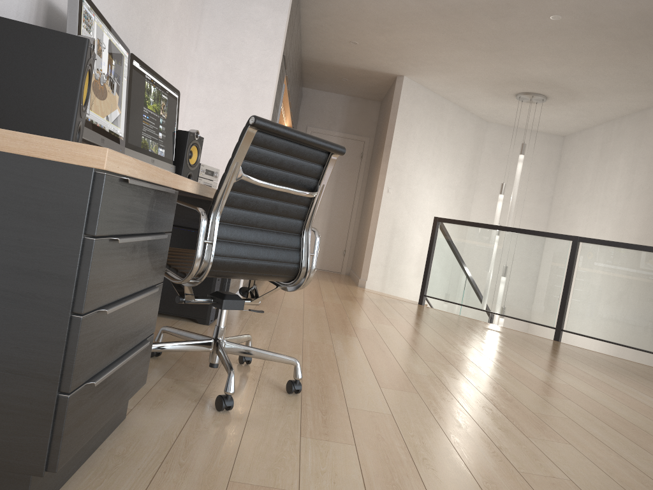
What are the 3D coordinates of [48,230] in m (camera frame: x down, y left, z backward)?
(-0.03, 0.52, -1.07)

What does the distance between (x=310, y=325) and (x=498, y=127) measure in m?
6.10

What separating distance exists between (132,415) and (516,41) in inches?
194

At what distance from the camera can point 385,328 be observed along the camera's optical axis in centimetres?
428

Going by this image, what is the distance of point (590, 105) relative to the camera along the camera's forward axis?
691 cm

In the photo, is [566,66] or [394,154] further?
[394,154]

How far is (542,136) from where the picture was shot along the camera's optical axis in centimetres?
875

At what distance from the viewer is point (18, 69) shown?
1.53 m

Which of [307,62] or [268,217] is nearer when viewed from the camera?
[268,217]

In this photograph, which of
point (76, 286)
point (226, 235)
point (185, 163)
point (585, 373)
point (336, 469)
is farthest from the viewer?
point (585, 373)

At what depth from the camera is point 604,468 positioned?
202 cm

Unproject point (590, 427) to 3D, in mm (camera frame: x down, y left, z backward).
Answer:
(816, -1185, -2536)

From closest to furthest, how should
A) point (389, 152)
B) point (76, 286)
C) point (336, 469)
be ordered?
point (76, 286) → point (336, 469) → point (389, 152)

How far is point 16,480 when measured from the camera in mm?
1085

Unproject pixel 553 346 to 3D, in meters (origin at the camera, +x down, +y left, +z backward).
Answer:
(0.88, -1.96, -4.89)

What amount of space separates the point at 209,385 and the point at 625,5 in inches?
162

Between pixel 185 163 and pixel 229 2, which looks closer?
pixel 185 163

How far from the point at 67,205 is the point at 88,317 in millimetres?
225

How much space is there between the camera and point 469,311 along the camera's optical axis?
23.6ft

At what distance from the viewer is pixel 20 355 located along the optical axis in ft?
3.52

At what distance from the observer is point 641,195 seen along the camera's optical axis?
645cm

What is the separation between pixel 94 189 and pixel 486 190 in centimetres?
824

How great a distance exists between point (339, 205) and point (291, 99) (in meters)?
2.81
